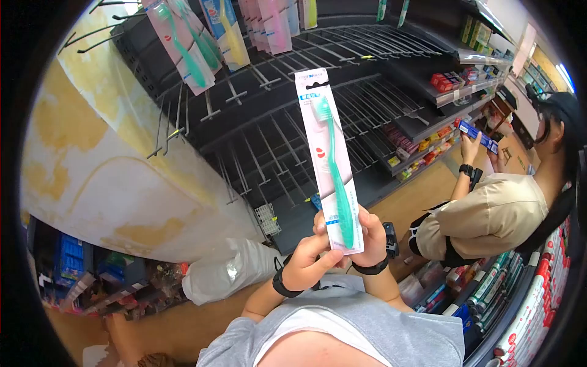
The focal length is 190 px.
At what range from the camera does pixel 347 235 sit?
0.672ft

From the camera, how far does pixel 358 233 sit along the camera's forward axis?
8.30 inches

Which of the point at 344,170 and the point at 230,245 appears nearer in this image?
the point at 344,170

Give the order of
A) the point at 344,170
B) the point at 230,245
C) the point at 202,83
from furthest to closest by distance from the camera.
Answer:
the point at 230,245 > the point at 202,83 > the point at 344,170

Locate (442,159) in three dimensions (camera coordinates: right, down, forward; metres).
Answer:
(1.458, -0.361, 1.582)

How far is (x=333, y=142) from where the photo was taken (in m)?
0.20

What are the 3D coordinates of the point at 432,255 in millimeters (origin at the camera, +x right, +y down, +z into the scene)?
(514, 252, 600)

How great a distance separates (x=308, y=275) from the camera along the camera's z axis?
0.734ft

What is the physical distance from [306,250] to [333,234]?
0.04 metres

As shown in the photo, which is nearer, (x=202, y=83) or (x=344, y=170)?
(x=344, y=170)

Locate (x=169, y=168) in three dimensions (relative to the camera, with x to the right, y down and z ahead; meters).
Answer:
(-0.363, -0.065, 0.401)

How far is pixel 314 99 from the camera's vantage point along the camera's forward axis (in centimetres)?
19.8

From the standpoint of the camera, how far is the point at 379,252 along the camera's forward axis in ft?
0.79

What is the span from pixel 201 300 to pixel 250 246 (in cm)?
41.6

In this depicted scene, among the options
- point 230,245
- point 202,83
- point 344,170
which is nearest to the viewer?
point 344,170

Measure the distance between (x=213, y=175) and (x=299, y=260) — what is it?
2.056ft

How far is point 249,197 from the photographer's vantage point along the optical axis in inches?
48.48

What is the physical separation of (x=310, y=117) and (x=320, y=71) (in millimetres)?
63

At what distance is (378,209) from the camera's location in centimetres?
143.8

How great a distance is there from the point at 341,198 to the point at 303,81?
14.7cm

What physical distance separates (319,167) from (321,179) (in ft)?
0.05

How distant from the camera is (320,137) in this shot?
0.674ft
